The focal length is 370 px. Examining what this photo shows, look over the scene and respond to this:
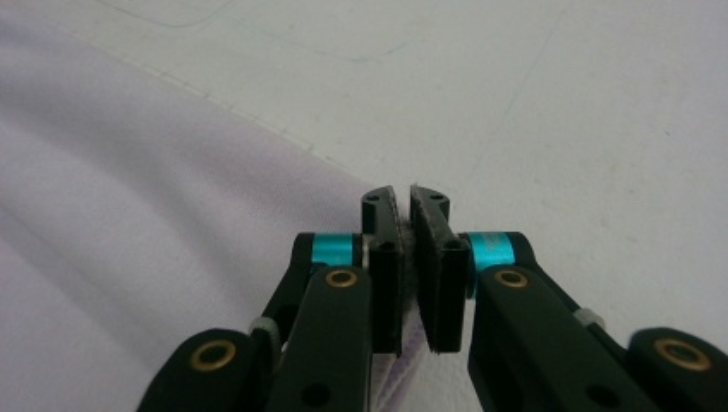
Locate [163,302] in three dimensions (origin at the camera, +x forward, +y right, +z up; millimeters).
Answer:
(154, -83, -41)

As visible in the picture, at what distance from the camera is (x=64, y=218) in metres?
0.18

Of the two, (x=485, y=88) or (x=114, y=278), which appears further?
(x=485, y=88)

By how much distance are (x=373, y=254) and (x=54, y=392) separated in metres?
0.15

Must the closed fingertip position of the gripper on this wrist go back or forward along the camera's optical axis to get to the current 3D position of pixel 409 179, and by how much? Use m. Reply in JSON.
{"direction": "forward", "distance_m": 0.061}

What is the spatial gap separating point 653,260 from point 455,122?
0.334ft

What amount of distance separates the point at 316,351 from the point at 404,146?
143 millimetres

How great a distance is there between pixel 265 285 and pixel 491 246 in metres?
0.10

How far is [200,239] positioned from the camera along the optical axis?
166mm

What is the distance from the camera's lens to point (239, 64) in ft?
0.74

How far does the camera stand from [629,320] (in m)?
0.14

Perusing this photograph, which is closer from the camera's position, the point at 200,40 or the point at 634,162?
the point at 634,162

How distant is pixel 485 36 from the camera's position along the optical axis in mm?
219

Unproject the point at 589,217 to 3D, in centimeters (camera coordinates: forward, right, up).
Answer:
(15.7, 9.6, -0.5)

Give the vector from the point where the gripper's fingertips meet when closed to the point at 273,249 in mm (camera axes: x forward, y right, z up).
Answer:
(43, -46, -12)

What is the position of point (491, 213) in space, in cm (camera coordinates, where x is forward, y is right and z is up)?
(16.1, 5.6, -0.4)

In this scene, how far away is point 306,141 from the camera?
191 millimetres

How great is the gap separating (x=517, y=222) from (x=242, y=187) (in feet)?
0.40

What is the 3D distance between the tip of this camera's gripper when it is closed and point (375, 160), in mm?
74

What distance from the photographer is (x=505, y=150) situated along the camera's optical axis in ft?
0.58

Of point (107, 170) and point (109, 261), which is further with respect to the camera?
point (107, 170)

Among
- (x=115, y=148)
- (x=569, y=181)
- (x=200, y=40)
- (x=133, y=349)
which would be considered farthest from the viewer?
(x=200, y=40)

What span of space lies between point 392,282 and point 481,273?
18mm

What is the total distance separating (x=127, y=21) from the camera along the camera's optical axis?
0.860ft

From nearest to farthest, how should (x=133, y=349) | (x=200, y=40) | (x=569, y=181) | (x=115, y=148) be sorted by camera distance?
1. (x=133, y=349)
2. (x=569, y=181)
3. (x=115, y=148)
4. (x=200, y=40)

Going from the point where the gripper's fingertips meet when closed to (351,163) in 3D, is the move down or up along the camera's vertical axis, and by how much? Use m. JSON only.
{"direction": "up", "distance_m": 0.027}

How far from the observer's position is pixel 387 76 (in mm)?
209
